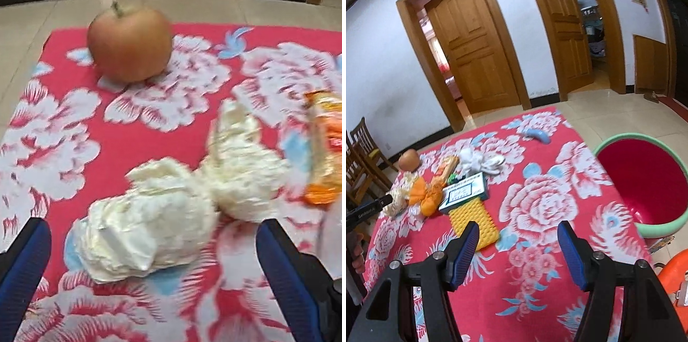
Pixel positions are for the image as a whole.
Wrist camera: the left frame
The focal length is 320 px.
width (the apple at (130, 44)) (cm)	6.8
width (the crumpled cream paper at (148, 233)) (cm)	6.7
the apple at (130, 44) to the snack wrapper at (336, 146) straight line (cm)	16.5
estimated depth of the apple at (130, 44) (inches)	9.2
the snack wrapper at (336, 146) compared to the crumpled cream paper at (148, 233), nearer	crumpled cream paper
